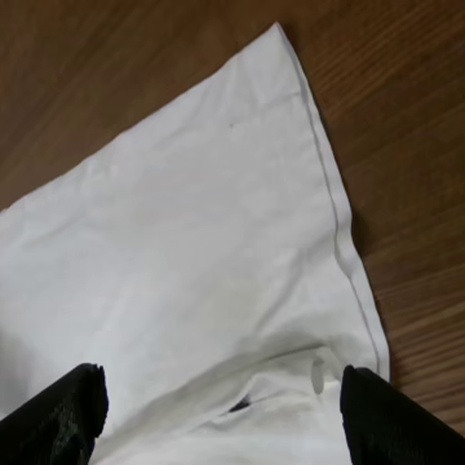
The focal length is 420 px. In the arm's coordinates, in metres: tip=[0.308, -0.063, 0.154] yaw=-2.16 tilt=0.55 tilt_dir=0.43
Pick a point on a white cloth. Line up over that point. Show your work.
White cloth: pixel (168, 270)
Spot straight below the gripper: (358, 254)
Error right in the image: about -0.134 m
Error up in the image: about -0.026 m
Image right, in the arm's axes = (cos(yaw), sin(yaw)) = (cos(-2.16), sin(-2.16)) = (-0.556, -0.831)
Image up, in the arm's axes = (-sin(yaw), cos(yaw)) = (0.831, -0.556)
Move = error right * image right + error up * image up = -0.134 * (-0.556, -0.831) + (-0.026) * (0.831, -0.556) = (0.053, 0.126) m
Goal = tip + move = (0.308, -0.063) + (0.053, 0.126) = (0.361, 0.063) m
Length of the move = sqrt(0.053^2 + 0.126^2) = 0.137 m
Already lined up (within 0.02 m)? 0.137 >= 0.02, so no
